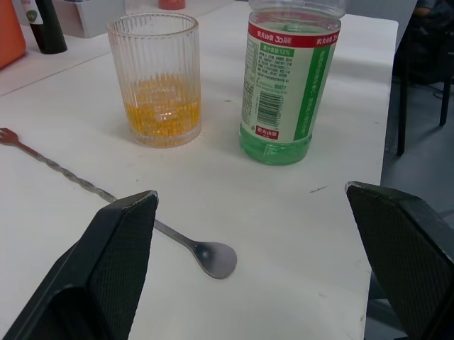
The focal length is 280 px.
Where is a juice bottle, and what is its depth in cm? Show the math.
Position in the image: (289, 77)
Endpoints: (244, 77), (324, 85)
Span in the image = sqrt((324 - 244)^2 + (85 - 77)^2) = 80 px
Actual span: about 5.7 cm
Distance from the camera = focal length * actual span / span in the image = 280 * 5.7 / 80 = 19.9 cm
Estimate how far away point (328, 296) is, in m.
0.15
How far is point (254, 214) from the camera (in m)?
0.19
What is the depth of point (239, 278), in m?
0.15
